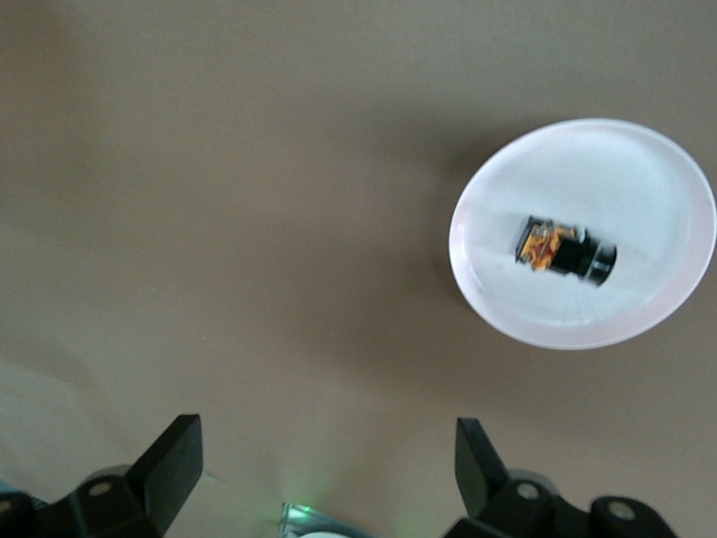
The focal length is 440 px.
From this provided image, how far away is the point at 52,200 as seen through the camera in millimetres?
478

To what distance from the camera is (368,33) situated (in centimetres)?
32.4

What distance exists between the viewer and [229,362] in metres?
0.51

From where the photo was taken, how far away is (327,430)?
0.51m

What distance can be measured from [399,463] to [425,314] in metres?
0.20

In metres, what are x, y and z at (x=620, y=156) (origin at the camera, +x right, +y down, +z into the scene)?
(0.185, -0.082, 0.307)

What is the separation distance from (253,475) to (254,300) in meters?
0.28

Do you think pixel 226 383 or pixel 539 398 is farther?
pixel 226 383

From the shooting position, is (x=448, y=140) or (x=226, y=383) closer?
(x=448, y=140)

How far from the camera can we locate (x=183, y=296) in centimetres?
48.4

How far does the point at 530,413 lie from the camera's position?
1.394ft

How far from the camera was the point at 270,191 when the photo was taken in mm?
401

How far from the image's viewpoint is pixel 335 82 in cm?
34.5

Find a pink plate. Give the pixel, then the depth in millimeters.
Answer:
(627, 178), 313 millimeters

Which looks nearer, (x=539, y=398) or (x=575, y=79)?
(x=575, y=79)

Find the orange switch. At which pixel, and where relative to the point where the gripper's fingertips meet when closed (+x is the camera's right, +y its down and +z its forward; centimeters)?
[564,250], offset (16.2, -7.5, 15.7)

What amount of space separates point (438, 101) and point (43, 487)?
91.3 centimetres

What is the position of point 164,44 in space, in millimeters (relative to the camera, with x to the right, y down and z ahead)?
(-170, -195, 370)

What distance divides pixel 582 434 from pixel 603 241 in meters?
0.20
